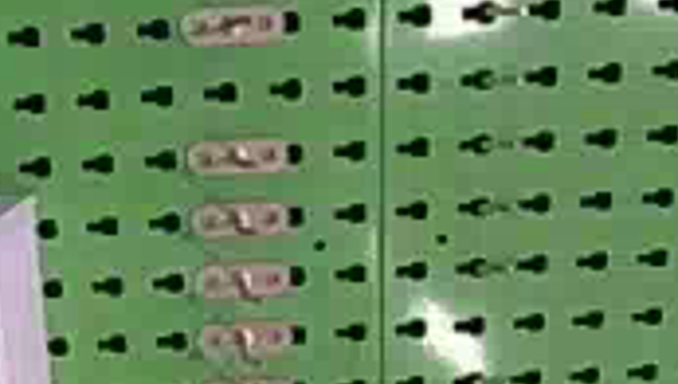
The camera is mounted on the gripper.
Tell me the distance from the camera to the surface at (417, 338). (Unit: cm) Return JSON.
Answer: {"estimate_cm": 72.0}
Tell me the distance from the camera to the surface at (531, 166). (Unit: cm) Return JSON.
Answer: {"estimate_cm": 71.7}
Tell me the distance from the camera to the surface at (566, 115). (Unit: cm) Return JSON.
Answer: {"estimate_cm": 71.6}
Tell me the distance from the camera to the surface at (358, 346). (Unit: cm) Return JSON.
Answer: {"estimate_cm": 71.2}
Tell me the distance from the camera to the surface at (127, 323). (Unit: cm) Return JSON.
Answer: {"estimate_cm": 67.6}
Tell me the distance from the camera to the surface at (288, 25). (Unit: cm) Return JSON.
Answer: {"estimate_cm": 68.6}
camera to the surface at (260, 80) distance pls
(Unit: cm) Return JSON.
Answer: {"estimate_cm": 67.0}
